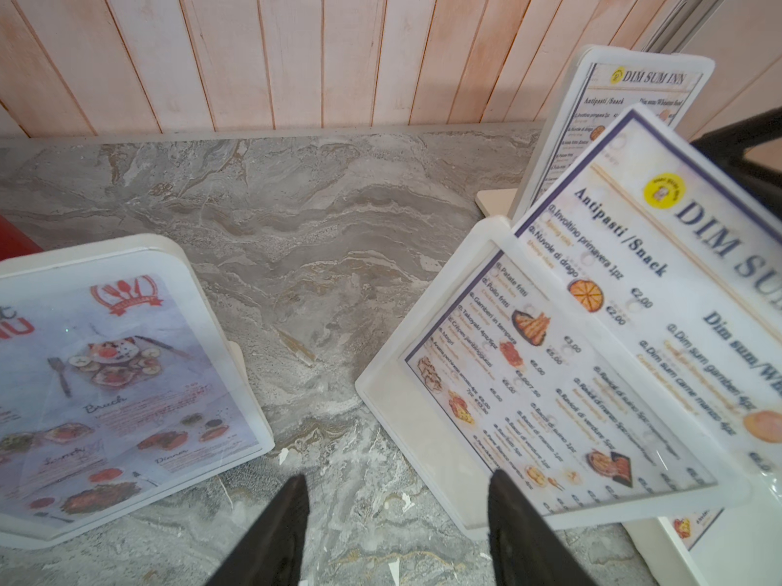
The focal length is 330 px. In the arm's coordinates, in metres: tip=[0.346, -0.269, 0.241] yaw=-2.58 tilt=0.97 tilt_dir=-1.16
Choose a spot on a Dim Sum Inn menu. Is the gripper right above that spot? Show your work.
Dim Sum Inn menu: at (673, 314)
Where the gripper would land: (344, 485)
Error right in the picture ≈ 0.122 m
Error up in the picture ≈ 0.061 m
Picture right, in the arm's axes = (cos(yaw), sin(yaw)) = (cos(-2.58), sin(-2.58)) = (-0.846, -0.533)
Picture up, in the arm's axes = (-sin(yaw), cos(yaw)) = (0.533, -0.846)
Move = error right * picture right + error up * picture up = 0.122 * (-0.846, -0.533) + 0.061 * (0.533, -0.846) = (-0.071, -0.117) m
Goal = tip + move = (0.346, -0.269) + (-0.071, -0.117) = (0.275, -0.386) m
Length of the move = sqrt((-0.071)^2 + (-0.117)^2) = 0.137 m
Lined up (within 0.02 m)? 0.137 >= 0.02, so no
